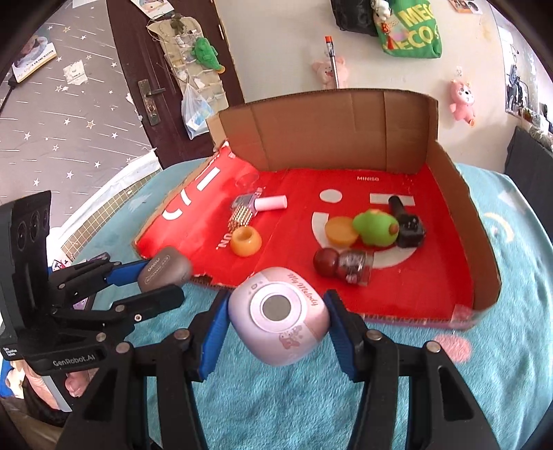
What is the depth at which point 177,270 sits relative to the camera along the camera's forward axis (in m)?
0.14

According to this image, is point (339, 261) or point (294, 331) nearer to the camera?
point (294, 331)

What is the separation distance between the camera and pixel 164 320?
7.94 inches

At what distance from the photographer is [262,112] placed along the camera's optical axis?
0.30 m

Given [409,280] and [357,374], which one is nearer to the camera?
[357,374]

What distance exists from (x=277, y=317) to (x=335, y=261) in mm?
106

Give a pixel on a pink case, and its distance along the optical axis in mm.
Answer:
(279, 315), 94 mm

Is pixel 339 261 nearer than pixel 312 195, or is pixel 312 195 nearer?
pixel 339 261

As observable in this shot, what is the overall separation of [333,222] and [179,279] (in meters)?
0.16

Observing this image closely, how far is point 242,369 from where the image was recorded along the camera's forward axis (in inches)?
6.02

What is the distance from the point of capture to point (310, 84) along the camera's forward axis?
1018 mm

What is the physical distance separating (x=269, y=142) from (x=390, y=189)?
215mm

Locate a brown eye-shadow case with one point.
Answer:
(164,269)

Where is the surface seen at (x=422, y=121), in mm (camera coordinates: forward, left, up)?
(216, -210, 172)

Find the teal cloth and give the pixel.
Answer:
(511, 363)

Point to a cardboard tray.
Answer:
(459, 193)

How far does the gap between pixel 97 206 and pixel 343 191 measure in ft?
2.90

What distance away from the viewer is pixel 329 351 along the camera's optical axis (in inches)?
5.88

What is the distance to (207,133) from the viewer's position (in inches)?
43.66

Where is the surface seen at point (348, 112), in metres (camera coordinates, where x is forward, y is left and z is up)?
(0.259, -0.106, 0.188)

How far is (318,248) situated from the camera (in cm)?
22.5
